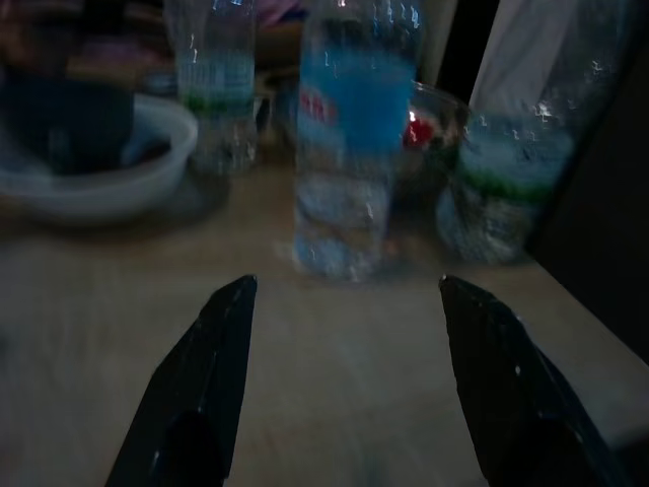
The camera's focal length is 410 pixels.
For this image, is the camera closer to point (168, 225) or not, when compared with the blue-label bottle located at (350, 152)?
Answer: nope
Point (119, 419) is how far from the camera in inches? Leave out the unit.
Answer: 7.8
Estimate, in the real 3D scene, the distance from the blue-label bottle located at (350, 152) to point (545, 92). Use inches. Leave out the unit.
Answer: 4.8
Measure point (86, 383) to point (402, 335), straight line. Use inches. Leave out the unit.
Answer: 6.9
